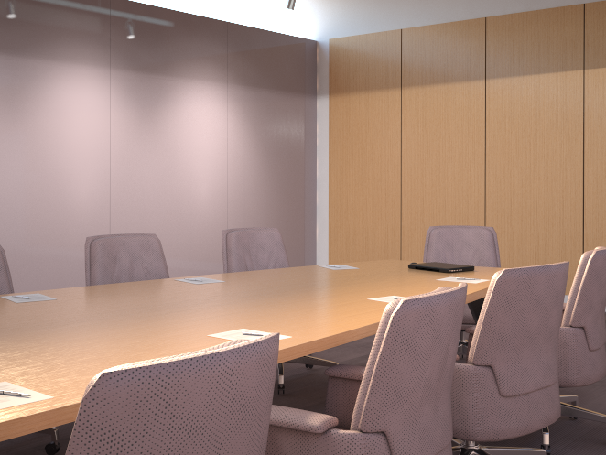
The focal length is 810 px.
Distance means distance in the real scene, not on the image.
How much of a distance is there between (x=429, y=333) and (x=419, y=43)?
24.2ft

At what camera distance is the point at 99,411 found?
1.34 metres

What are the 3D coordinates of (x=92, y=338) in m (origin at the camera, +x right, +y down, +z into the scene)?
(-0.68, 0.36, 2.67)

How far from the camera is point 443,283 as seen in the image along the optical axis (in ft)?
13.4

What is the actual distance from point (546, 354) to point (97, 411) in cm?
218

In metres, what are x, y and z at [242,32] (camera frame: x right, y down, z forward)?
(-0.69, -2.20, 9.11)

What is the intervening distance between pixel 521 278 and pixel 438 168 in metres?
6.24

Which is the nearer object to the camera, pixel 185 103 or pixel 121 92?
pixel 121 92

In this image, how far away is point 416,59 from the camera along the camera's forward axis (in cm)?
915

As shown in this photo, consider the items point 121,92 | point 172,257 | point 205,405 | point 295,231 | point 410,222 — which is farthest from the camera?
point 295,231

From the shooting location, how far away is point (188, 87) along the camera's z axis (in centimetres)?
854

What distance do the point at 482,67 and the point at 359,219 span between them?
236cm

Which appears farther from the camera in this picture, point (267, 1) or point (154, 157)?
point (267, 1)

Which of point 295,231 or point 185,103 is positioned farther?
point 295,231

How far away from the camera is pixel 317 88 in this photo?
10145 millimetres

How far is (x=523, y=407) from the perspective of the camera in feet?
9.86

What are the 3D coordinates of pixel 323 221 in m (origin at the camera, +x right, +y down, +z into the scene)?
(0.26, -0.08, 10.16)

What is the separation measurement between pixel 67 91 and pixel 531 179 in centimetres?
467

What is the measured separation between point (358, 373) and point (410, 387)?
1.80 feet

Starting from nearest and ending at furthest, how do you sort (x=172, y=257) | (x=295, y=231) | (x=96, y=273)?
(x=96, y=273)
(x=172, y=257)
(x=295, y=231)

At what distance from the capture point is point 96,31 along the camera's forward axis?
25.1 ft

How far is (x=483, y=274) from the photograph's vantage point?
4484 millimetres

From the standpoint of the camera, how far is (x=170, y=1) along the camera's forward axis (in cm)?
874
